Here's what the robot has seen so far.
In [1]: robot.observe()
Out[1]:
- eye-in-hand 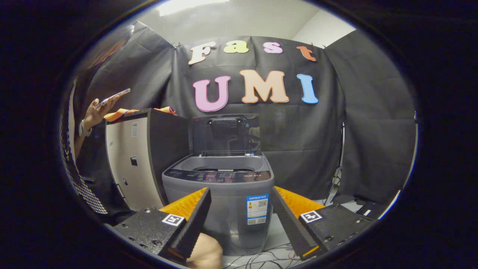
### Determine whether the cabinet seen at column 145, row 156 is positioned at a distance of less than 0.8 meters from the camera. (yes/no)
Yes

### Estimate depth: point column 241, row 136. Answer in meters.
0.583 meters

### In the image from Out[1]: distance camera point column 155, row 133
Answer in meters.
0.338 meters

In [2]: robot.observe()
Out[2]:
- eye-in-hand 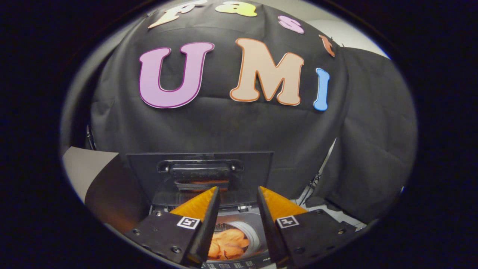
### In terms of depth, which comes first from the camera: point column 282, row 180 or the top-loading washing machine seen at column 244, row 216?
The top-loading washing machine seen at column 244, row 216

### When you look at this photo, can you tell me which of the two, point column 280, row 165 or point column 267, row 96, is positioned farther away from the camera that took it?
Point column 280, row 165

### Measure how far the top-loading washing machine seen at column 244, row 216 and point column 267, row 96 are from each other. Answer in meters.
0.475 meters

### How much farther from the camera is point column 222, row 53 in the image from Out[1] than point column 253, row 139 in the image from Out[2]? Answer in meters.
0.269 meters

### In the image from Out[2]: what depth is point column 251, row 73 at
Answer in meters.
0.358 meters

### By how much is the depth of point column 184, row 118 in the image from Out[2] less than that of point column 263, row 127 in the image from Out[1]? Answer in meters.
0.421 meters

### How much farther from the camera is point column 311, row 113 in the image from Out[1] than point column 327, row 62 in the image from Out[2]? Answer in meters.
0.371 meters

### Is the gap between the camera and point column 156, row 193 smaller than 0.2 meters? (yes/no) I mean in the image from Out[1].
No

